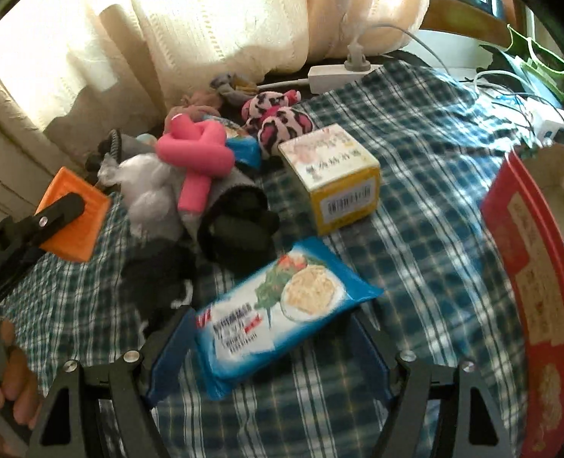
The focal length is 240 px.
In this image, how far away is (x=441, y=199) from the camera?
0.462ft

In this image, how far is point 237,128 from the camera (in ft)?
0.654

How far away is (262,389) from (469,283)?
0.137 meters

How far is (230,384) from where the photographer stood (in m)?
0.100

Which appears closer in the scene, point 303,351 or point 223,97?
point 303,351

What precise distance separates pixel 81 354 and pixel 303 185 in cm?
25.0

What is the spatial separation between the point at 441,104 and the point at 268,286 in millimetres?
275

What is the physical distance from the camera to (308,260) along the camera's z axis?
122 mm

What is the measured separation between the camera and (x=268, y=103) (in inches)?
7.19

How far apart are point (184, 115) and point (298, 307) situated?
0.445 feet

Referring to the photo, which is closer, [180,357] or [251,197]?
[180,357]

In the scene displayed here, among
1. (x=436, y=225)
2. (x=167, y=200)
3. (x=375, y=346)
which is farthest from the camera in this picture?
(x=167, y=200)

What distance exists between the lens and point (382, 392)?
59 millimetres

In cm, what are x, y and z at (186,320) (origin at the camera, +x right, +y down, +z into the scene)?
(-4.2, 4.0, 9.1)

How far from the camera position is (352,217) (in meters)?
0.143

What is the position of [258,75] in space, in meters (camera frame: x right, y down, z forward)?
(-0.032, -0.231, 0.296)

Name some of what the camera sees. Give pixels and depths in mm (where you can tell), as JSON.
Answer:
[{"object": "red tin", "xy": [534, 291]}, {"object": "blue packet", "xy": [278, 318], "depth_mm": 107}, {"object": "yellow box", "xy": [335, 176], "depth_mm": 117}, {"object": "plaid cloth", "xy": [408, 253], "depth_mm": 129}]

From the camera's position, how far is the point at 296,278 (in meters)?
0.116
